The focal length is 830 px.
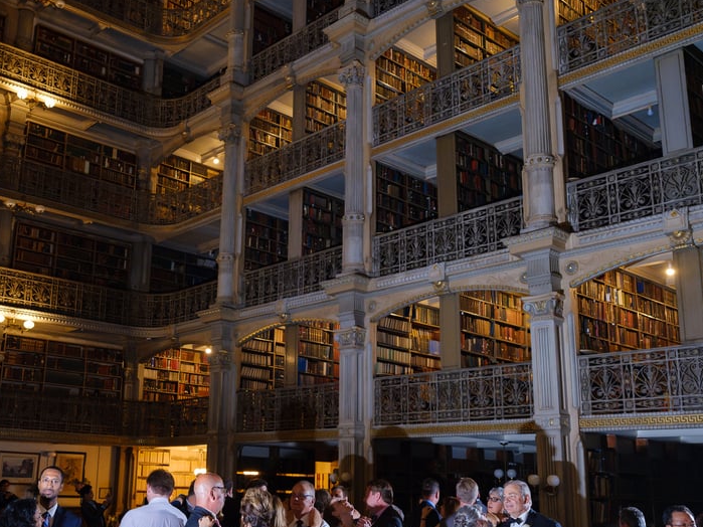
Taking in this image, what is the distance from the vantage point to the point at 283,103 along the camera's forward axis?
53.2 feet

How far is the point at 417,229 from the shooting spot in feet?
39.4

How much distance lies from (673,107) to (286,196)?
7.26m

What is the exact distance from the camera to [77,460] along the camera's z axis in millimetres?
15539

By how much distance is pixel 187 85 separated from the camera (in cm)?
1905

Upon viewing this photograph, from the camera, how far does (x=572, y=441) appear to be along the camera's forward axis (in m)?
9.60

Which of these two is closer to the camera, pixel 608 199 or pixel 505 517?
pixel 505 517

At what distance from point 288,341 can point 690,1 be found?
7900mm

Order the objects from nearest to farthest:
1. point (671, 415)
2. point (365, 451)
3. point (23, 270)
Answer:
point (671, 415), point (365, 451), point (23, 270)

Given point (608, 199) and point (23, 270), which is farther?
point (23, 270)

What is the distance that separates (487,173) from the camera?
41.2ft

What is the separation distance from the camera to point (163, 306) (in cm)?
1685

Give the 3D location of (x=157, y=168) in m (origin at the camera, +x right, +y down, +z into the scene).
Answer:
(-4.30, -2.10, 18.10)

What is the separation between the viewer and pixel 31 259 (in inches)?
626

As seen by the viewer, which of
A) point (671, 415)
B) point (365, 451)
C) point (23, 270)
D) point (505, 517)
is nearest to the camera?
point (505, 517)

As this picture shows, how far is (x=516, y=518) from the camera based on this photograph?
15.1 feet

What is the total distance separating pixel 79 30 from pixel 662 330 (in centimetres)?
1290

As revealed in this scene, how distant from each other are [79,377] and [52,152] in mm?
4611

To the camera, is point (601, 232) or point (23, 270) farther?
point (23, 270)

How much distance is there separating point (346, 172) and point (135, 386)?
6.89 m

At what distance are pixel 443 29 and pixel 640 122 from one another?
10.4ft

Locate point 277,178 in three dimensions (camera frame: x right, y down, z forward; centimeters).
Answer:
(-134, -152, 1474)

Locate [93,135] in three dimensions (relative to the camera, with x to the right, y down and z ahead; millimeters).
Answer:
(-5484, -2720, 17260)
